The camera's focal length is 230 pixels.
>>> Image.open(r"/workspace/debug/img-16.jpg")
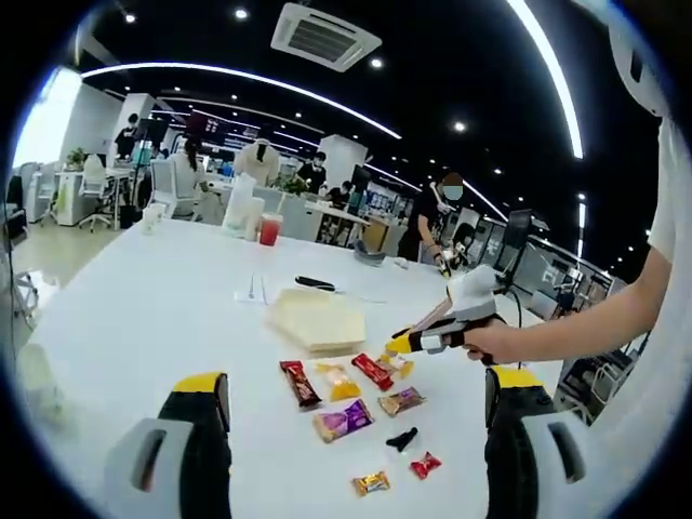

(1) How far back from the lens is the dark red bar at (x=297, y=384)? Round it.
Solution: The camera is 29 cm from the dark red bar at (x=297, y=384).
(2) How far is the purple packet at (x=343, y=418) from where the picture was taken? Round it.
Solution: 25 cm.
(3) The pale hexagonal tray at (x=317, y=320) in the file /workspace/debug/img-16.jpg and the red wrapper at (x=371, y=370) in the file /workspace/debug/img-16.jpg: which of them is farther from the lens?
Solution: It would be the pale hexagonal tray.
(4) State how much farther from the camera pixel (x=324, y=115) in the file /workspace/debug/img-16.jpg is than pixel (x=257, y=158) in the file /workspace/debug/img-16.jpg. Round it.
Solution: My estimate is 249 cm.
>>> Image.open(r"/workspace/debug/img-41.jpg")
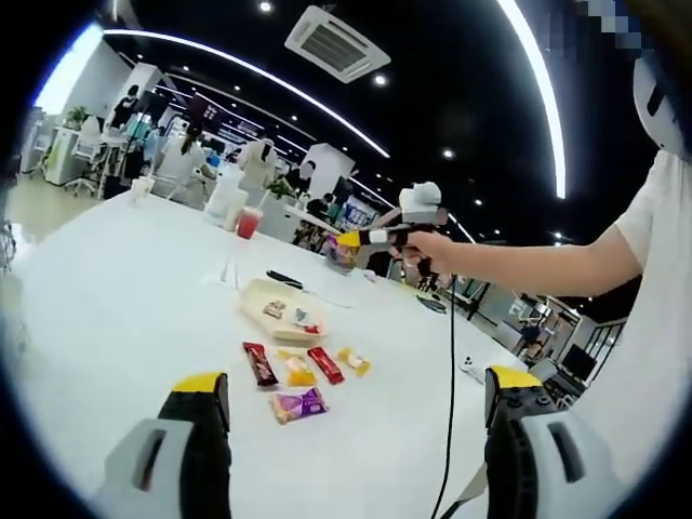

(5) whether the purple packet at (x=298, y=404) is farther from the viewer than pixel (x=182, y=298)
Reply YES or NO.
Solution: NO
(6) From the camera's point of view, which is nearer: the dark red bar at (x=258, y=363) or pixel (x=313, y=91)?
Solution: The dark red bar at (x=258, y=363) is the nearer one.
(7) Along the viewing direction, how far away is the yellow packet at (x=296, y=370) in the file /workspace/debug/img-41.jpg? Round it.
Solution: Roughly 33 cm from the viewpoint.
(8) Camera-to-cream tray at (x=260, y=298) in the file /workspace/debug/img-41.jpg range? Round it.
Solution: 49 cm.
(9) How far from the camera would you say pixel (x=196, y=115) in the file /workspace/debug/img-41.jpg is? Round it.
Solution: I'd say 173 cm.
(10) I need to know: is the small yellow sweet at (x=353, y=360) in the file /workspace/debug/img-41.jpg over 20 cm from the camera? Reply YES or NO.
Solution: YES
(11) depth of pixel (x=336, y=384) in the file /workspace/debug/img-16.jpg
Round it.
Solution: Estimated at 32 cm.
